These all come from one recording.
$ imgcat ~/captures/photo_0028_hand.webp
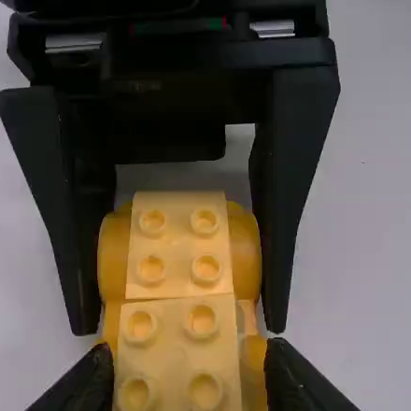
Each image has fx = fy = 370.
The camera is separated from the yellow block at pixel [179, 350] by 9.4 cm.
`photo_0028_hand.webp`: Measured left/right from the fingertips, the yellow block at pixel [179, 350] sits 0.3 cm left.
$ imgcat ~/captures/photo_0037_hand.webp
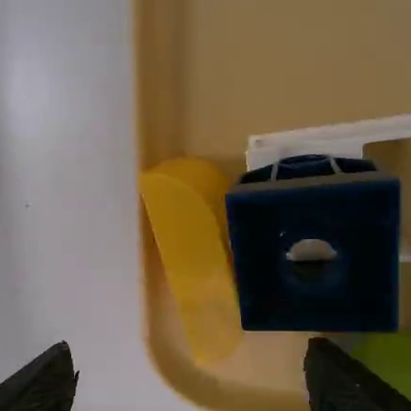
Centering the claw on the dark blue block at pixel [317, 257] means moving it 3.4 cm right and 2.3 cm up.
